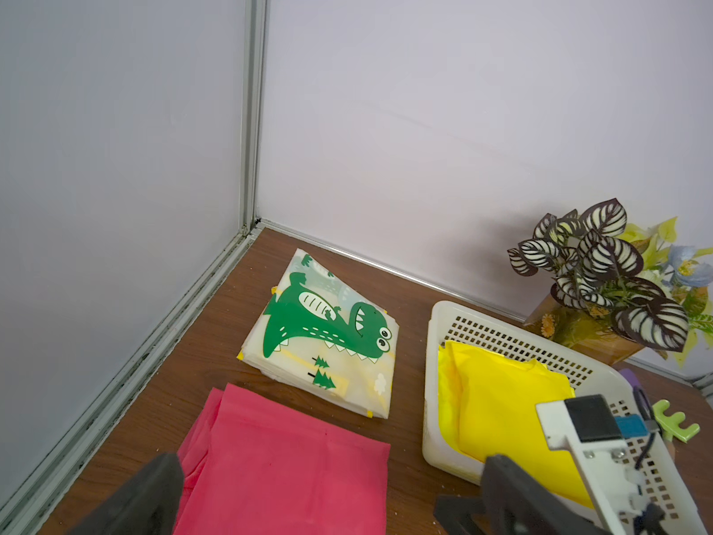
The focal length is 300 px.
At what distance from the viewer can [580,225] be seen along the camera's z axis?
1.710 ft

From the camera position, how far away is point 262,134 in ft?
2.111

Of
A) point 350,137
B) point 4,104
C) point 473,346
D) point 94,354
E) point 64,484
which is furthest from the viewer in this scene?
point 350,137

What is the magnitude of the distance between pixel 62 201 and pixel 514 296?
0.831 m

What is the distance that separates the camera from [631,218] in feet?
2.026

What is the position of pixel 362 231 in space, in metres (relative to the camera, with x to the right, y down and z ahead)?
(0.011, -0.077, 0.734)

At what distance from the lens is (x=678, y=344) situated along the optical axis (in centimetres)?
39.5

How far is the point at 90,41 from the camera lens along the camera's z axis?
265mm

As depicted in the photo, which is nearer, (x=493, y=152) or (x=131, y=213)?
(x=131, y=213)

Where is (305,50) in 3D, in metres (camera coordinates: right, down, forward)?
(-0.094, -0.357, 0.550)

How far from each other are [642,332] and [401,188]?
438 mm

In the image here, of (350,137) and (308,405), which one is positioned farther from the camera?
(350,137)

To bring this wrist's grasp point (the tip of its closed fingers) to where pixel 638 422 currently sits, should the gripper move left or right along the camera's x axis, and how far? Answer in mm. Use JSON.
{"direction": "right", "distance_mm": 208}

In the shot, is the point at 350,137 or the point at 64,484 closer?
the point at 64,484

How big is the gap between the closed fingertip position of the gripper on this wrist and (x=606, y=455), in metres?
0.221

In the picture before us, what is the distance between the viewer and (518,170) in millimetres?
604

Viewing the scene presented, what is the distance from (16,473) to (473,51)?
80.4cm

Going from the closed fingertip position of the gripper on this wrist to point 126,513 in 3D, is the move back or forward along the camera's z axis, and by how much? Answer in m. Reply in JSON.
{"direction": "back", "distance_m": 0.030}

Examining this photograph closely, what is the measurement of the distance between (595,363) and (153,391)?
699 mm

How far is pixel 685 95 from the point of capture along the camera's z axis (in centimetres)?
51.6

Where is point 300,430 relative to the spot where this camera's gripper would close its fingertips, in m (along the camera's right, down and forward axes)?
(-0.064, 0.135, 0.268)

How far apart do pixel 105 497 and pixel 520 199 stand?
2.536 ft

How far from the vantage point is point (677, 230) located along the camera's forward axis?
2.022ft

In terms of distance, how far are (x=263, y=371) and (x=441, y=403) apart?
0.276 meters

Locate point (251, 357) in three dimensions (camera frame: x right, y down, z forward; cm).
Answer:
(-14.9, 12.0, 40.4)

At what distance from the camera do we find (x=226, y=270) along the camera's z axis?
0.574 metres

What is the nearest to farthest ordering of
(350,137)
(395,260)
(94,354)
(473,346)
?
(94,354), (473,346), (350,137), (395,260)
